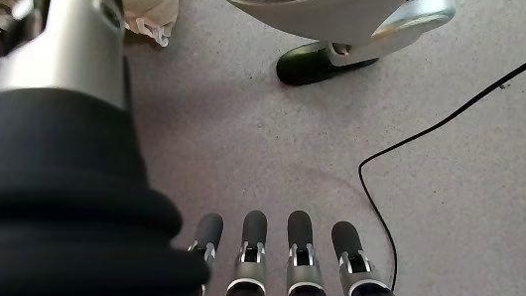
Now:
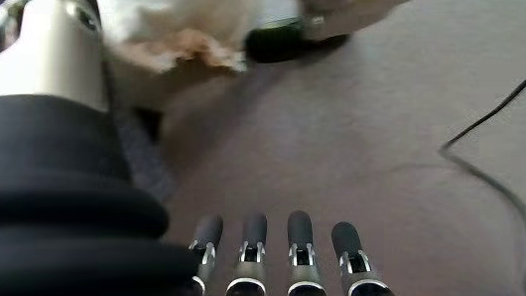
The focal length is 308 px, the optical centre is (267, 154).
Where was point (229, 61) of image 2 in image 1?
[150, 28]
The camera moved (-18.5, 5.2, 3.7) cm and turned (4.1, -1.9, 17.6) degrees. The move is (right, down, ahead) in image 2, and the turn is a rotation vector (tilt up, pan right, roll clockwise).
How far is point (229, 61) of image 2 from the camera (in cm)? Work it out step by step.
Match in image 1: (150, 28)
Lens distortion: small
With the camera's turn undone = (150, 28) rotated by (-4.1, 1.9, -17.6) degrees = (136, 92)
Parallax in x = 136 - 229 = -93 px
Pixels from centre = 136 - 267 = -131 px
Depth = (focal length · move right - pixels from centre · move ahead) / parallax = (308 · (-18.5) - (-131) · 3.7) / (-93) = (-5698 - (-484.7)) / (-93) = -5213.3 / (-93) = 56.1 cm
